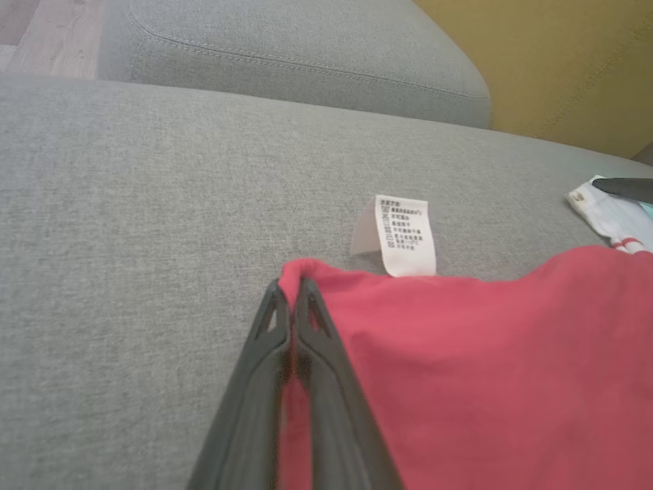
farther from lens, the spot at x=97, y=391 or the yellow cushion at pixel x=569, y=62: the yellow cushion at pixel x=569, y=62
lens-to-spot at x=337, y=381 distance: 0.067 m
camera range to the spot at x=648, y=128: 0.601 m
depth at the spot at x=401, y=35: 0.486 m
the spot at x=137, y=413 observed depth: 0.090 m
Distance (the yellow cushion at pixel x=569, y=62, the spot at x=337, y=381): 0.634 m
